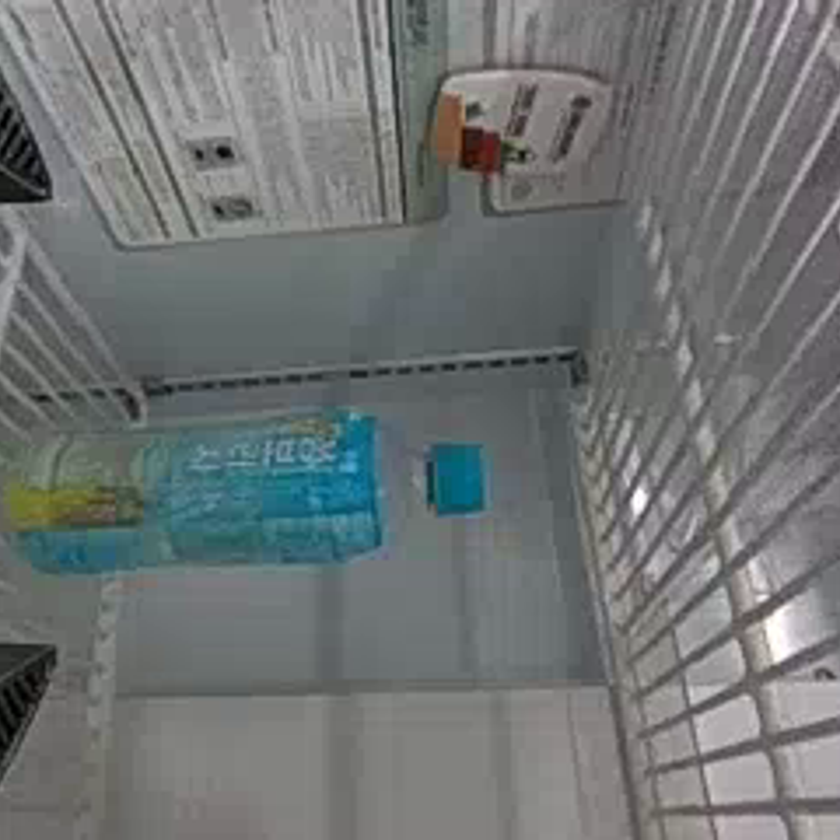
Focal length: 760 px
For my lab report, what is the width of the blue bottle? 2.5 in
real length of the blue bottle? 6.2 in
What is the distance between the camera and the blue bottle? 12.1 in
